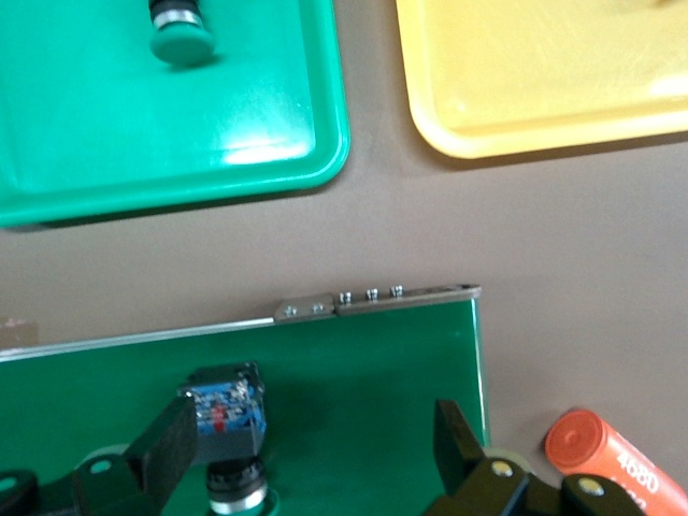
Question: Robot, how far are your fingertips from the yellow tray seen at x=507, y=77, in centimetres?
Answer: About 25.1 centimetres.

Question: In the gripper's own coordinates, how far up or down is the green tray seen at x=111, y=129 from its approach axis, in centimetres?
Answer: Up: 13.3 centimetres.

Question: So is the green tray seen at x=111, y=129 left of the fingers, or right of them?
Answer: Left.

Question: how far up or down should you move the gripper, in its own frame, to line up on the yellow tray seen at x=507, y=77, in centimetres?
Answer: Up: 16.9 centimetres.

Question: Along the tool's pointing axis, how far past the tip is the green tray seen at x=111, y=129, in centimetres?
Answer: About 13.1 centimetres.

